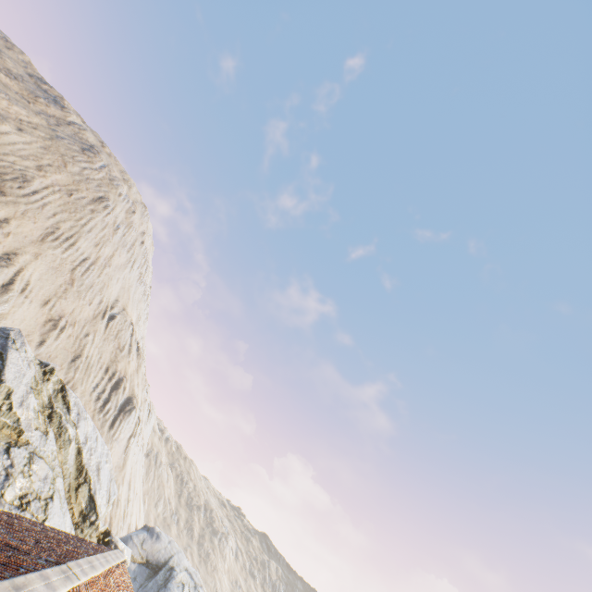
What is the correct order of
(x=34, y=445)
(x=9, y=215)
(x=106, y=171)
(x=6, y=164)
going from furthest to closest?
(x=106, y=171) > (x=6, y=164) > (x=9, y=215) > (x=34, y=445)

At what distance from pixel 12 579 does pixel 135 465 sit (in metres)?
50.2

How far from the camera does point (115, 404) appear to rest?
133 ft

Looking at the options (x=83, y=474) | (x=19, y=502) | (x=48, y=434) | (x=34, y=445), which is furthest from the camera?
(x=83, y=474)

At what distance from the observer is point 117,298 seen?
55094mm

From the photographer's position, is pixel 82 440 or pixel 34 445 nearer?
pixel 34 445

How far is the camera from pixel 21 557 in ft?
16.7

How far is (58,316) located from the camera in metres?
36.3

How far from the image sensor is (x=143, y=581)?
18047 mm

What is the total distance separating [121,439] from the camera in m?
39.8

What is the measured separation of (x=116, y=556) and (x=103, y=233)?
5438 centimetres

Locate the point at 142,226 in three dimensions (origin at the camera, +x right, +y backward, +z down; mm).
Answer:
(-38272, -74000, -17459)

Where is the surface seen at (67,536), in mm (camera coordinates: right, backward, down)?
(-7673, -9961, 8109)

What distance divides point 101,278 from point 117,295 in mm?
7119

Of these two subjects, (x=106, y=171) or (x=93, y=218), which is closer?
(x=93, y=218)

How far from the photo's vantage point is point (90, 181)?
53.3m

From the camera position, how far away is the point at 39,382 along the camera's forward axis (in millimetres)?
15680

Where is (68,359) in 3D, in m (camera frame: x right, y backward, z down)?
(-27.47, -35.81, 7.67)

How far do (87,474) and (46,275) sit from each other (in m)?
30.2

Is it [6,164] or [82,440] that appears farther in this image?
[6,164]

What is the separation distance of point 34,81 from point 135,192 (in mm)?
25365

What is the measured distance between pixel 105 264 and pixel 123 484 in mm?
34613

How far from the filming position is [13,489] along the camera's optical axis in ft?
37.6
